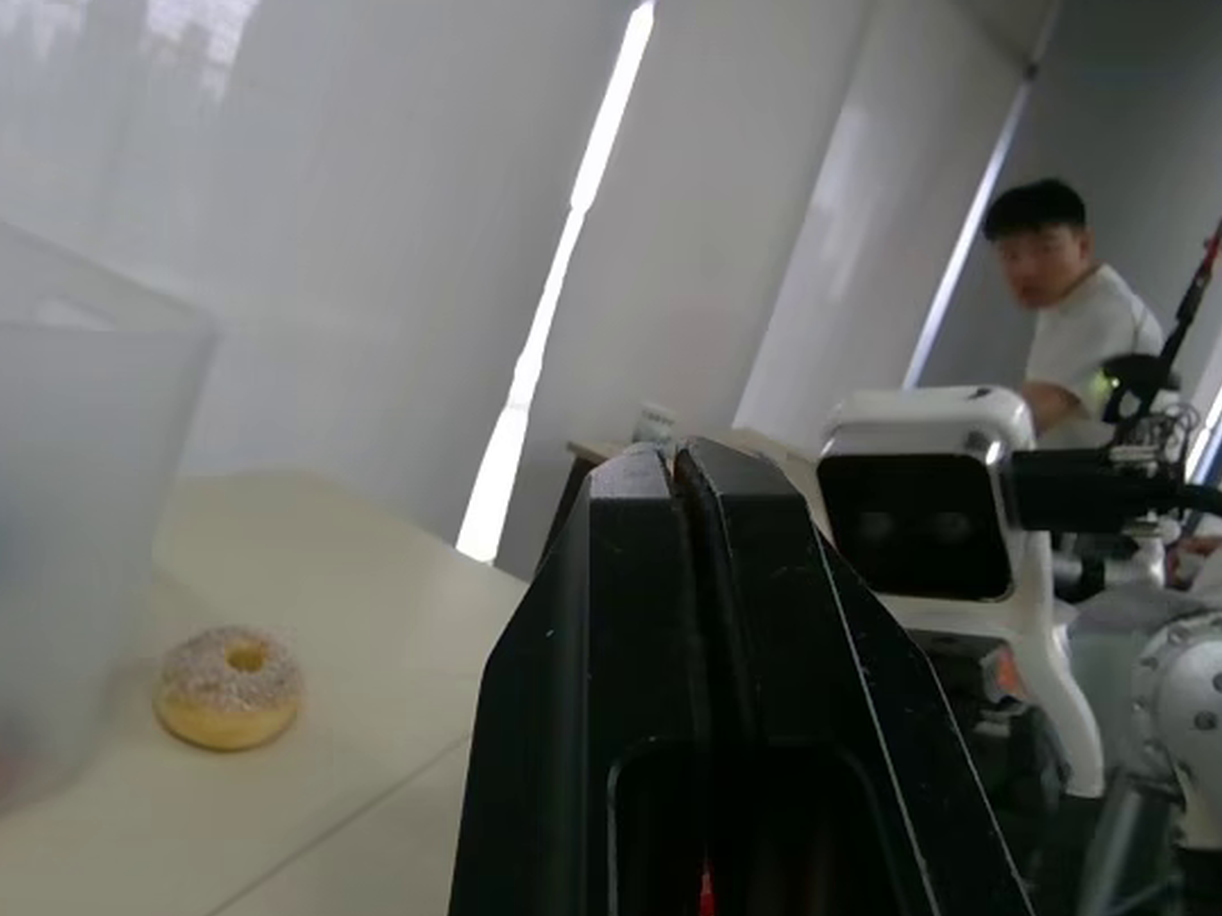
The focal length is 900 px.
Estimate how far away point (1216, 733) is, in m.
0.27
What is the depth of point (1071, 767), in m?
0.21
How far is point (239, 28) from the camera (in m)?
0.85
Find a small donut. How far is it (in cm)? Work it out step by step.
Position in the image: (225, 688)
Edges: (155, 689), (302, 689)
Span in the image = 302 − 155 = 147 px
Real span ≈ 7.6 cm
Depth = focal length × real span ÷ span in the image = 900 × 7.6 ÷ 147 = 46.5 cm
